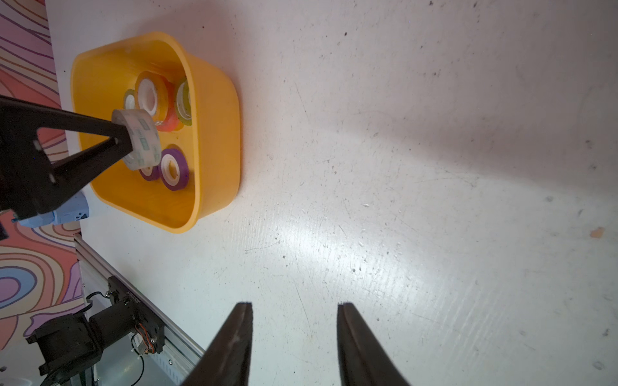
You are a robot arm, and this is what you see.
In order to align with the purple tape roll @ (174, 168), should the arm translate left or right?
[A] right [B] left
B
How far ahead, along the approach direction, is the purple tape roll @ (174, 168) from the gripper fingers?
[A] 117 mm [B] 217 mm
B
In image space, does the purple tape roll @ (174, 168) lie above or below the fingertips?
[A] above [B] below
A
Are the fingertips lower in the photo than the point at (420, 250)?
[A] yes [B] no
A
